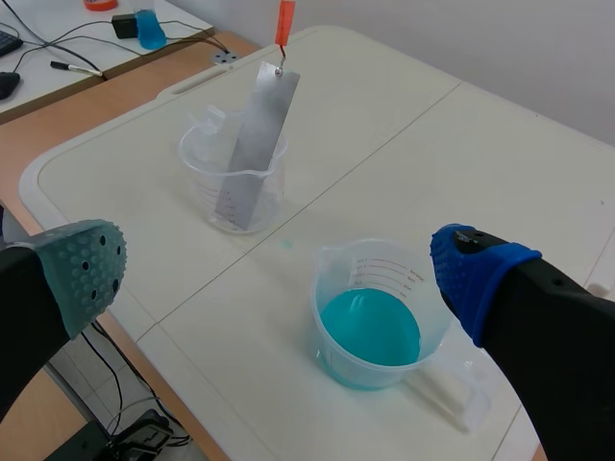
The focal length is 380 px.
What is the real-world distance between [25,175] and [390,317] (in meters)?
0.41

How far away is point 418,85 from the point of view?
53.9 centimetres

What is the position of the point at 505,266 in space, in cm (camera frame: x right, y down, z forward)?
(4.4, 0.9, 8.6)

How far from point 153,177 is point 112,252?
0.34 metres

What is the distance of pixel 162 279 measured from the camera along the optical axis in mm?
340

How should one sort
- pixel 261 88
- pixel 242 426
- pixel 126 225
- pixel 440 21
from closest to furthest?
pixel 242 426 < pixel 261 88 < pixel 126 225 < pixel 440 21

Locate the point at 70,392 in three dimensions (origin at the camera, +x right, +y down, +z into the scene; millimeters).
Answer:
(-317, 214, 484)

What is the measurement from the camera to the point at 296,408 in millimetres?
278

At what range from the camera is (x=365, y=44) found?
60.6cm

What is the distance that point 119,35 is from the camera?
0.98m

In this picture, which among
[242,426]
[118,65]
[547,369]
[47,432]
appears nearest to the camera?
[547,369]

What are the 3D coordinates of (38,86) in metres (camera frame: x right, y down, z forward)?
(-0.627, -0.324, 0.848)

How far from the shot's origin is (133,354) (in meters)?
0.30

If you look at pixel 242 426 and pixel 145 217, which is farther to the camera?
pixel 145 217

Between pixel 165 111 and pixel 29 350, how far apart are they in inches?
17.89

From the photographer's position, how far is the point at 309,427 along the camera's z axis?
27.0 centimetres

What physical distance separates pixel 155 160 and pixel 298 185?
0.17m

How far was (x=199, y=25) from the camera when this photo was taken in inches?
41.19

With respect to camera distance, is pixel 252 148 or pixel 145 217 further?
pixel 145 217

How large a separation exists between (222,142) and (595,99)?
56.4 centimetres

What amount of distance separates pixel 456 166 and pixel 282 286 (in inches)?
10.02

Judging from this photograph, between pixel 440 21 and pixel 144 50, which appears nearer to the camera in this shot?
pixel 440 21

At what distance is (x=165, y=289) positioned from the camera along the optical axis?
0.33 m
